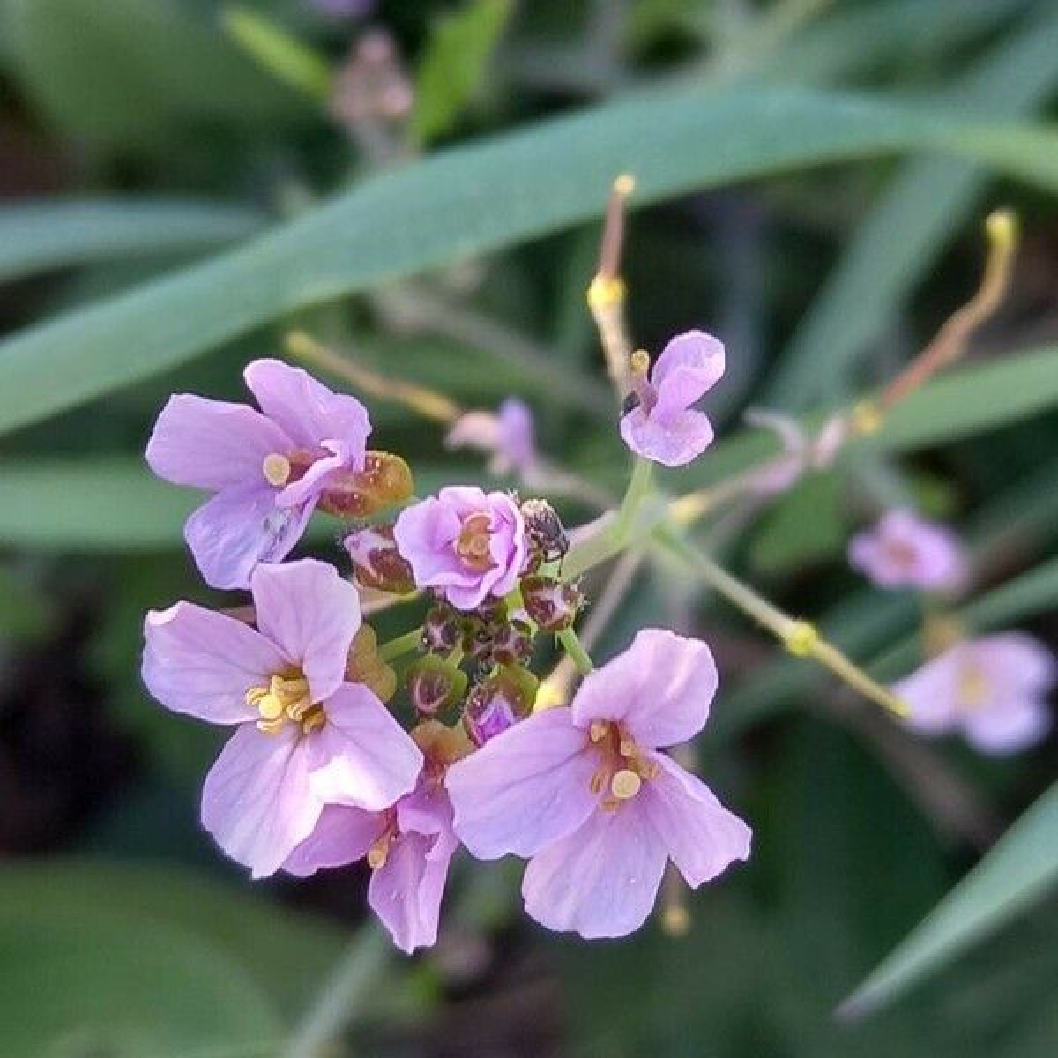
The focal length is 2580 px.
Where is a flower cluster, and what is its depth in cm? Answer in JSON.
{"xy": [439, 672], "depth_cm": 14.7}
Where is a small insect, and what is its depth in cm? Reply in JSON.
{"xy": [545, 531], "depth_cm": 14.5}
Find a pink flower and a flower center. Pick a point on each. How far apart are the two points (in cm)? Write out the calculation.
Pink flower: pixel (281, 711), depth ≈ 14.5 cm
Flower center: pixel (618, 766), depth ≈ 14.4 cm
Gap in the image plane ≈ 1.9 cm
Depth gap = 14.5 - 14.4 = 0.1 cm
Distance = √(gap in the image plane² + depth gap²) = √(1.9² + 0.1²) = 1.9 cm
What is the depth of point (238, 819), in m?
0.144
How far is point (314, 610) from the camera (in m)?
0.141
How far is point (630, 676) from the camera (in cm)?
13.9
